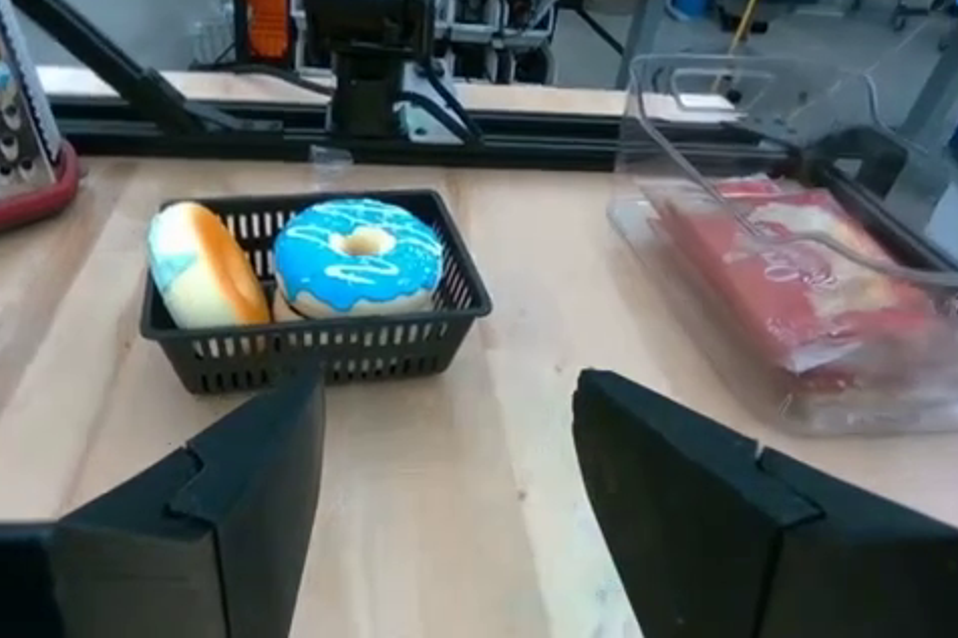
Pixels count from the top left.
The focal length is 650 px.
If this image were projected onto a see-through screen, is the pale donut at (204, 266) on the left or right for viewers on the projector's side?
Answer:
left
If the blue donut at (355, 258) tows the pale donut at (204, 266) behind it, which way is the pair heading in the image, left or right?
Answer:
right
